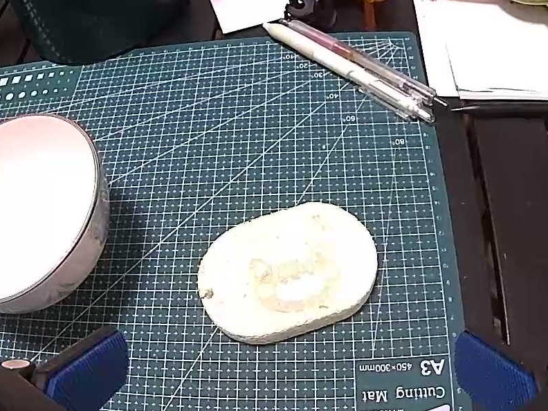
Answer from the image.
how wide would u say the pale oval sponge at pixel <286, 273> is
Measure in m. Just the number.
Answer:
0.066
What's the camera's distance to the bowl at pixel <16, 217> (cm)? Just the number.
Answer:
25.0
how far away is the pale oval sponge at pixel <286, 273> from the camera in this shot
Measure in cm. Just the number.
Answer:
25.8
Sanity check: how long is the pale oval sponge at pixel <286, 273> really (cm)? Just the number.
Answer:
9.3
